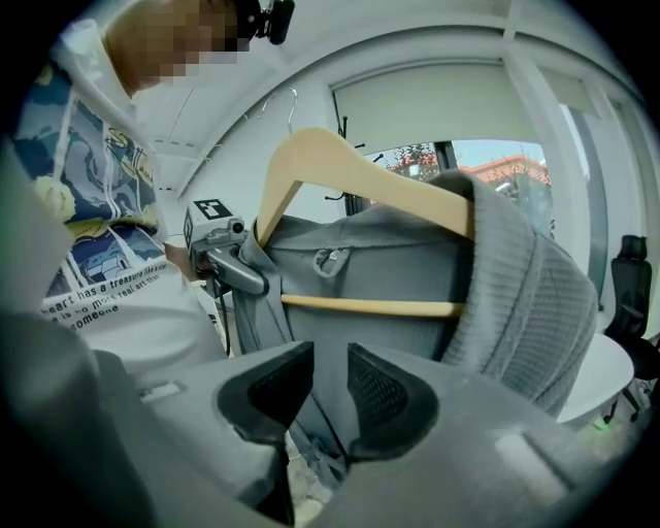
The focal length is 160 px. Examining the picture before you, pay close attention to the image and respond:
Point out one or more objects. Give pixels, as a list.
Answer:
- hanger (361, 176)

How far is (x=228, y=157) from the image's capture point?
4.901 ft

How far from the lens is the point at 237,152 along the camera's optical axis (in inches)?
54.94

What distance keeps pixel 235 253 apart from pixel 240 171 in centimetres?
176.4

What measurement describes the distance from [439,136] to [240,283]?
4.420 feet

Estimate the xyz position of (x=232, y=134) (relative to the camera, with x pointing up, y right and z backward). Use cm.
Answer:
(160.7, -122.3, -141.1)

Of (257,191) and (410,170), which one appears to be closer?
(410,170)

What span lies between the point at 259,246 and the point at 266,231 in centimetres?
2.3

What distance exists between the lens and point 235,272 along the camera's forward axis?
17.8cm

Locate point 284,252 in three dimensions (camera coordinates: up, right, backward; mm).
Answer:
(13, -50, -162)

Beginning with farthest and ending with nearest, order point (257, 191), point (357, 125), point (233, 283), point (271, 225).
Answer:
point (257, 191), point (357, 125), point (233, 283), point (271, 225)

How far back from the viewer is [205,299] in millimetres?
1781

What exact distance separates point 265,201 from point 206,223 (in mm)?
119

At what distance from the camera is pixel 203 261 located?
0.191 m

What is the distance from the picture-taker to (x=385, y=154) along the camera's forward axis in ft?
3.352

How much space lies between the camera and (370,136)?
0.957 meters

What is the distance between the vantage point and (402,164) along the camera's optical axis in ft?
3.245

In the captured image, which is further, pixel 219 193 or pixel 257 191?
pixel 219 193
